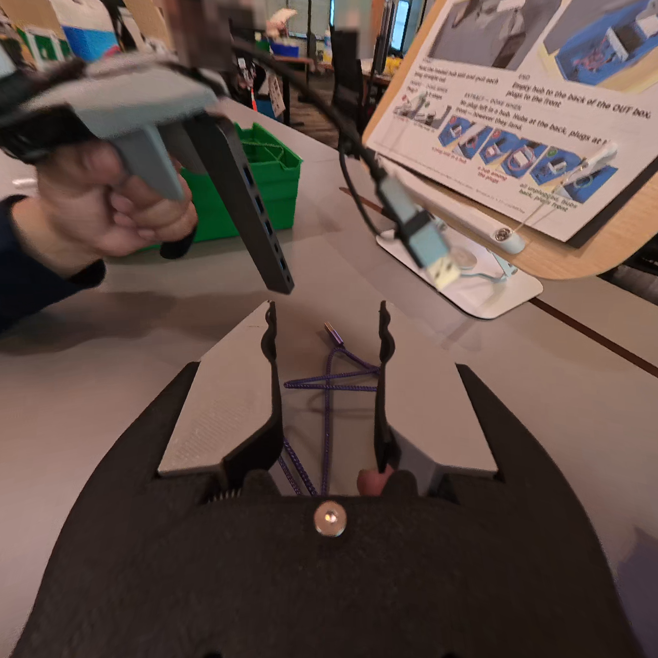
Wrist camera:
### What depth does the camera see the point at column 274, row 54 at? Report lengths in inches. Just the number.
133.9

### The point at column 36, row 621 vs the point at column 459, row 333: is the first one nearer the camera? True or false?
True.

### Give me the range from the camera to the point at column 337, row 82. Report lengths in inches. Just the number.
102.1

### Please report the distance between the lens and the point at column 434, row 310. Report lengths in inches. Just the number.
13.9

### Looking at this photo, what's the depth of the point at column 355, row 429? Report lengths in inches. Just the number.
9.2

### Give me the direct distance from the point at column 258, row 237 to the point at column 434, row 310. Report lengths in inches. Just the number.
9.8

